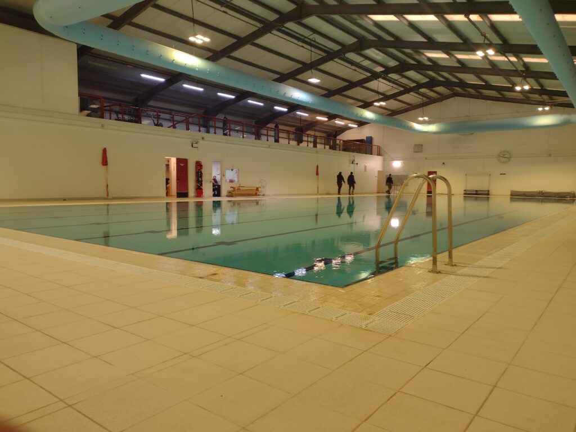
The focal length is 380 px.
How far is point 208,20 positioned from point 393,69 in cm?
1130

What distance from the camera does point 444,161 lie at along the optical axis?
31.3m

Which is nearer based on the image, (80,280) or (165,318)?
(165,318)

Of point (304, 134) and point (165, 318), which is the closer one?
point (165, 318)

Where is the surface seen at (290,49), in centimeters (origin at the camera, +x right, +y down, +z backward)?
(13, -843, -1928)

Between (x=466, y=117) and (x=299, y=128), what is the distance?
1294 centimetres

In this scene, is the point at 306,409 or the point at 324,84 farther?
the point at 324,84

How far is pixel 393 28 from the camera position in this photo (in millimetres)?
16594

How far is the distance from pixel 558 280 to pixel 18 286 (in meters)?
5.52

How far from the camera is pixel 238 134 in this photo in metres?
31.0

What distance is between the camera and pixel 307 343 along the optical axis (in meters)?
2.41

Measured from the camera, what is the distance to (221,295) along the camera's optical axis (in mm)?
3471

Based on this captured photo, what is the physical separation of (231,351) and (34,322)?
154 cm

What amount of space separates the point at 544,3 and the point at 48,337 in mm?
9984

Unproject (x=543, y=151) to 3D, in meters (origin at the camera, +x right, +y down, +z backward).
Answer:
(18.06, -4.60, -27.00)

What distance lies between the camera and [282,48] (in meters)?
19.0

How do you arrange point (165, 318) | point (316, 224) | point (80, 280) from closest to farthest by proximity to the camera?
1. point (165, 318)
2. point (80, 280)
3. point (316, 224)

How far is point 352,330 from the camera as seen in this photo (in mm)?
2650

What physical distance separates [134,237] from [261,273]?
3665 mm

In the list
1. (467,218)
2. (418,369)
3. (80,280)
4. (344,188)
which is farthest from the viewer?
(344,188)

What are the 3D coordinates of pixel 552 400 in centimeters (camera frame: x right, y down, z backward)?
(123, 86, -178)

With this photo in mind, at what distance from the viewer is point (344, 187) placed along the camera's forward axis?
30578mm

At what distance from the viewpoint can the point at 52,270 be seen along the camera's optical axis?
4.24m
